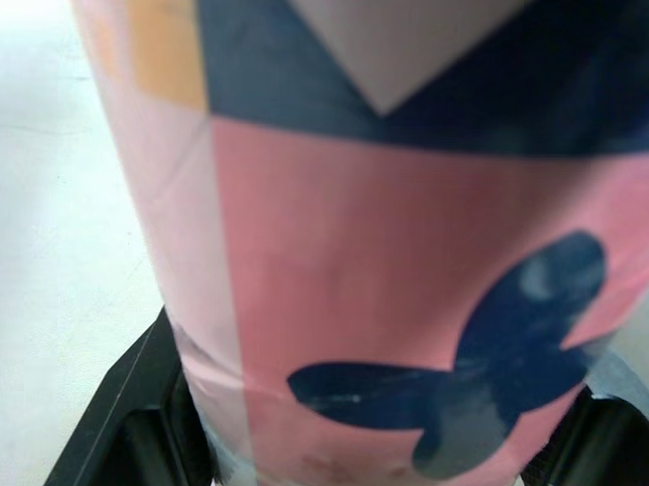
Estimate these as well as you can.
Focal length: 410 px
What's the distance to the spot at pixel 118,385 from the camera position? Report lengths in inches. 2.4 in
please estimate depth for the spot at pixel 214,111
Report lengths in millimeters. 44 mm
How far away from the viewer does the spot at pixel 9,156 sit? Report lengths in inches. 5.6 in
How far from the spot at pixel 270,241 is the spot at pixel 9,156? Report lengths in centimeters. 14.4 cm
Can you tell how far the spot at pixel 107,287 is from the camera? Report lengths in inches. 4.7 in
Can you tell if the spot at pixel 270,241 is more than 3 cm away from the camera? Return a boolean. True
